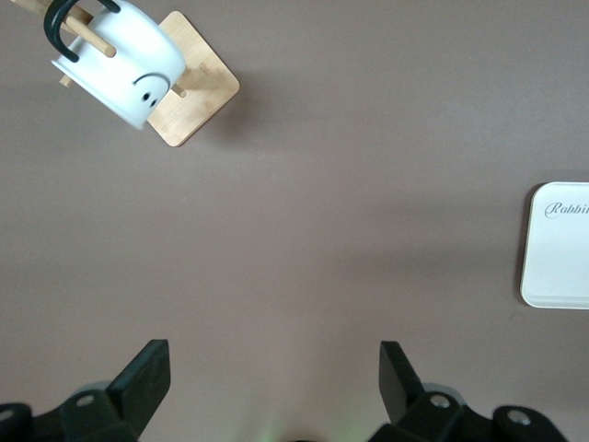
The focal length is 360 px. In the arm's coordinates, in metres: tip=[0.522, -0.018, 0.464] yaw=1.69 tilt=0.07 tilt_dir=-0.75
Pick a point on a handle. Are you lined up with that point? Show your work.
Handle: at (50, 27)
Going straight down, the gripper lands at: (305, 224)
Gap right in the picture ≈ -0.192 m
Gap up in the picture ≈ 0.208 m
Picture right, in the arm's axes = (cos(yaw), sin(yaw)) = (cos(1.69), sin(1.69)) = (-0.119, 0.993)
Picture up, in the arm's axes = (-sin(yaw), cos(yaw)) = (-0.993, -0.119)
Move = gap right × picture right + gap up × picture up = -0.192 × (-0.119, 0.993) + 0.208 × (-0.993, -0.119) = (-0.184, -0.215) m
Target = tip + move = (0.522, -0.018) + (-0.184, -0.215) = (0.338, -0.233) m
Distance to move = √((-0.184)² + (-0.215)²) = 0.283 m
Lined up (within 0.02 m)? 0.283 ≥ 0.02, so no
